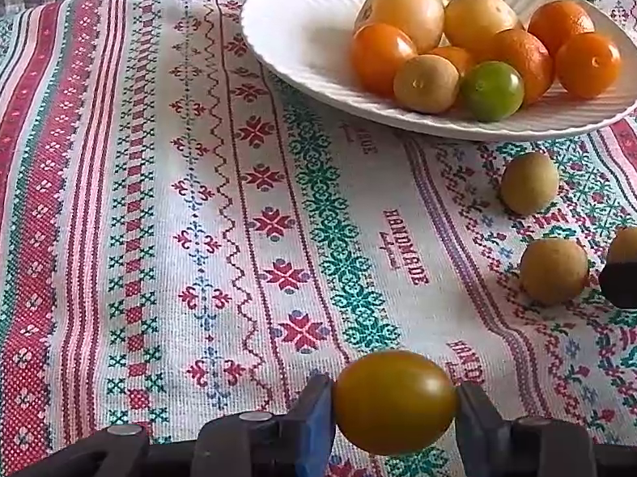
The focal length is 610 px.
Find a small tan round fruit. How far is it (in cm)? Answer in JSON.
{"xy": [531, 179], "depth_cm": 24.8}
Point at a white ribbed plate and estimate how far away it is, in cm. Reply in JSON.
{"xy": [297, 18], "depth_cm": 30.4}
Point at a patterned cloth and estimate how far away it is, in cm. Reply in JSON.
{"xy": [40, 227], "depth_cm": 21.2}
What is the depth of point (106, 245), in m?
0.211
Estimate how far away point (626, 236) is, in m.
0.212
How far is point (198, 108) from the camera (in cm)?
27.7
